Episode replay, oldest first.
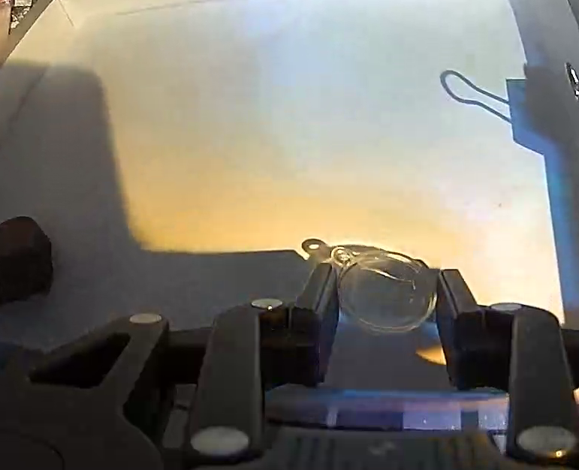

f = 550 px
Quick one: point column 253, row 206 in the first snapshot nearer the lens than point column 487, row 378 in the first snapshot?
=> no
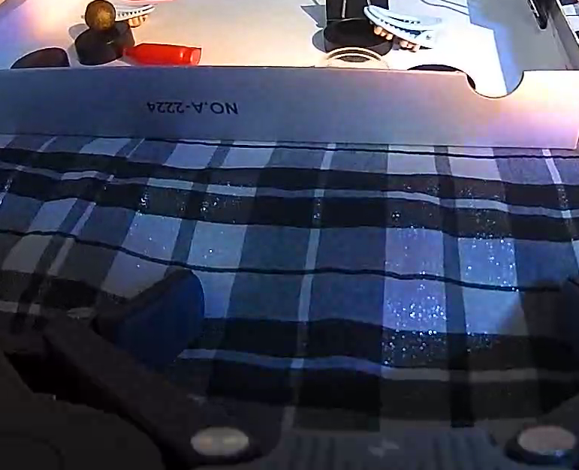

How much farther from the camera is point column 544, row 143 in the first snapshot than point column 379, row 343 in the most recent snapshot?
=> 5.1 cm
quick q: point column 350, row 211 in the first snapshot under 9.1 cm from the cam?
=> no
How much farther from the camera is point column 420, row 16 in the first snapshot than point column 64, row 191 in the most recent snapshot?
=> 5.3 cm
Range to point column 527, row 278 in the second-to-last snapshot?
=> 17.2 cm
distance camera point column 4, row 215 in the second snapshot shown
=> 19.7 cm
